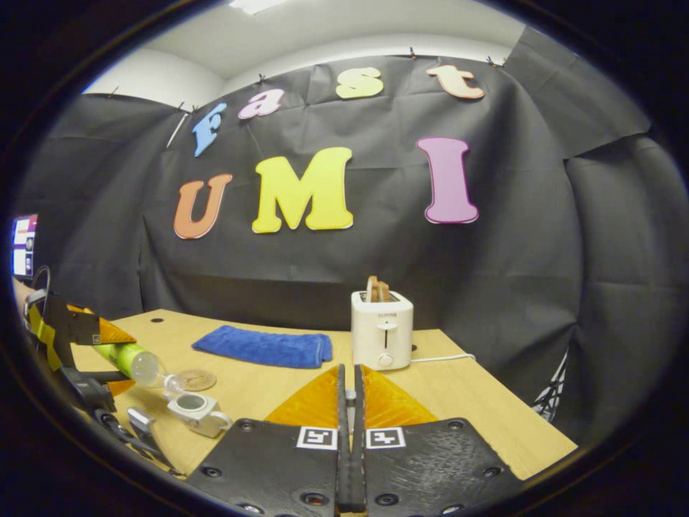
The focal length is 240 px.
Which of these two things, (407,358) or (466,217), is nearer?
(407,358)

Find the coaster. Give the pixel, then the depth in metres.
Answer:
(197, 379), 0.320 metres

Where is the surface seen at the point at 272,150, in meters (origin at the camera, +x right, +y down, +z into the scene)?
(-0.266, -0.449, 0.731)

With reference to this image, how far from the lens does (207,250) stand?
0.734 metres

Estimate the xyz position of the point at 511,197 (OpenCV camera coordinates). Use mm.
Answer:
(450, -191, 485)

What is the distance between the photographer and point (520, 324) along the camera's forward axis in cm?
46.2

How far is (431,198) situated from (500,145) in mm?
311

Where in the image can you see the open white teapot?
(198, 411)

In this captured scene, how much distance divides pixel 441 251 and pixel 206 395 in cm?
64.8

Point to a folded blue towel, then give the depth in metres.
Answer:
[265, 347], 0.499 metres

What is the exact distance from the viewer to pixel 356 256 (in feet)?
2.085

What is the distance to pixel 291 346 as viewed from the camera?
1.671ft

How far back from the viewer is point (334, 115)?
2.267 ft

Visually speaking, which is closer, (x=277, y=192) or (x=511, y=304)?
(x=511, y=304)

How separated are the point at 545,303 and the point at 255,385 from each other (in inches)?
28.20

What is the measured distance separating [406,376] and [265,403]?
0.265 meters

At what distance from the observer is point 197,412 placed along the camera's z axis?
0.160 meters

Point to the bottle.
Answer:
(124, 356)

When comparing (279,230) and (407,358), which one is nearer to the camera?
(407,358)

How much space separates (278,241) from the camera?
2.260 feet

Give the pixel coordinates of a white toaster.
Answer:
(382, 329)

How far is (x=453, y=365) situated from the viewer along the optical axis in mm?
392
